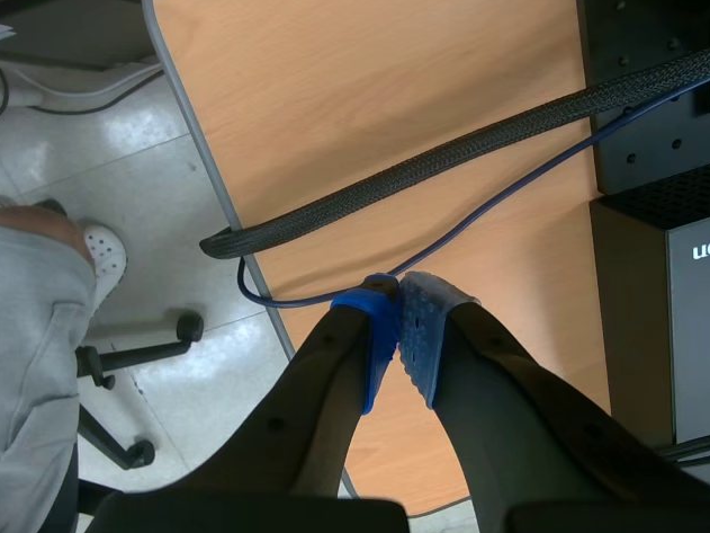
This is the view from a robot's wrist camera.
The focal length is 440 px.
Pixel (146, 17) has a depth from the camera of 0.257 m.
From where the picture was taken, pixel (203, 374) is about 1.146 m away.
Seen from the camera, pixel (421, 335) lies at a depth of 0.115 m.
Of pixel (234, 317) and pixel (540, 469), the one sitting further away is pixel (234, 317).
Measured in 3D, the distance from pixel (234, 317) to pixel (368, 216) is 0.865 m.
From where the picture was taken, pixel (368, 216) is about 0.298 m away.
